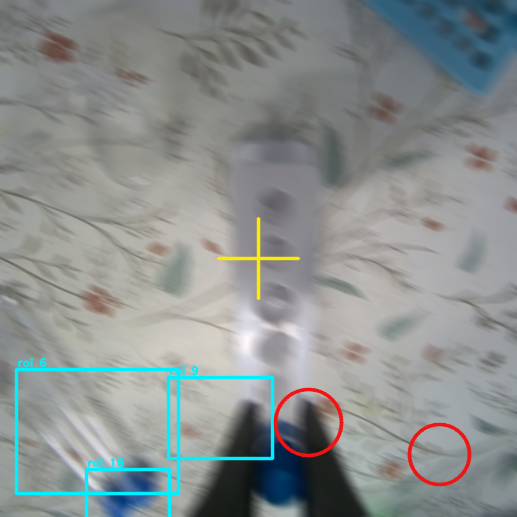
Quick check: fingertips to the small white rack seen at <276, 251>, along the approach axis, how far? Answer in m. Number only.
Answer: 0.050
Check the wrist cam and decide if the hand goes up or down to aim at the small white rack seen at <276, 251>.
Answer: up
